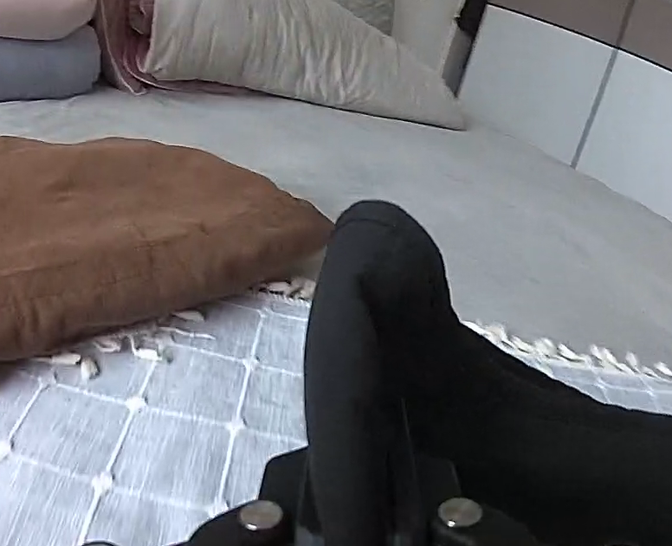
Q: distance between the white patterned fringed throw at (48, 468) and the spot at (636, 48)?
The distance is about 230.4 cm.
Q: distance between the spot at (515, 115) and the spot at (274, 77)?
The distance is about 143.5 cm.
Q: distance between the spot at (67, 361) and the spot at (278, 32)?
The distance is about 98.5 cm.
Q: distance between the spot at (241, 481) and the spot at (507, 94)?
The distance is about 229.5 cm.
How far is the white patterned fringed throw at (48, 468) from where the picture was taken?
It's roughly 25.2 cm from the lens.
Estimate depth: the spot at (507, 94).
I'd estimate 222.0 cm.
